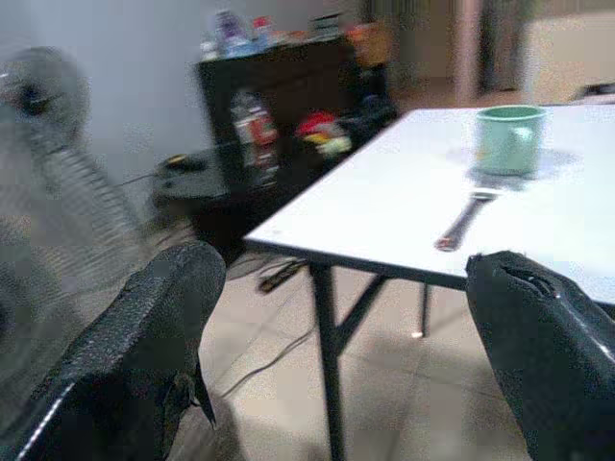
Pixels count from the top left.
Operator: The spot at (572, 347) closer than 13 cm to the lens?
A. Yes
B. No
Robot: A
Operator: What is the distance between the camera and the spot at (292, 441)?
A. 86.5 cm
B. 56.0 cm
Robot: A
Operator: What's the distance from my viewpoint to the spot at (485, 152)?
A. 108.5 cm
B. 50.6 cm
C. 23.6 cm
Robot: B
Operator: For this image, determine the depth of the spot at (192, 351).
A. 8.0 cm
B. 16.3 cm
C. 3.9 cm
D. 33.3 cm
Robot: A
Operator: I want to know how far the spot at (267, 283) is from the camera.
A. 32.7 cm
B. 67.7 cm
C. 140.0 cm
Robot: C
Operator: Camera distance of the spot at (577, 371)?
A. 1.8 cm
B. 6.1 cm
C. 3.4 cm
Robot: B
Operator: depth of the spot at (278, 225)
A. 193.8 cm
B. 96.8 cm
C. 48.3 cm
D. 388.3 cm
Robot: C
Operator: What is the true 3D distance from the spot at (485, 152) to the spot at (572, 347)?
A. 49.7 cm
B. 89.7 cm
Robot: A
